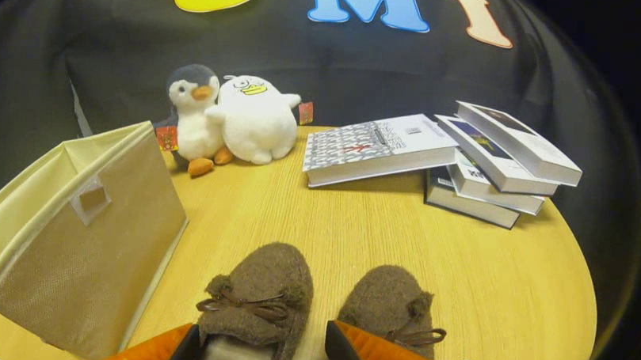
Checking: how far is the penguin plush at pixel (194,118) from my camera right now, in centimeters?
about 39.9 cm

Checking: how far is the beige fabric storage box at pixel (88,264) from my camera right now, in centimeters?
about 13.0 cm

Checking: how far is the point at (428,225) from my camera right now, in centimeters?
about 33.2 cm

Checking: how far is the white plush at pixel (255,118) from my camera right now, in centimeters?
about 41.7 cm

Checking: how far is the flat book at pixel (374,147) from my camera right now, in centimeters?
about 40.3 cm

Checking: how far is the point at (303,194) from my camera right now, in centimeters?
about 38.8 cm

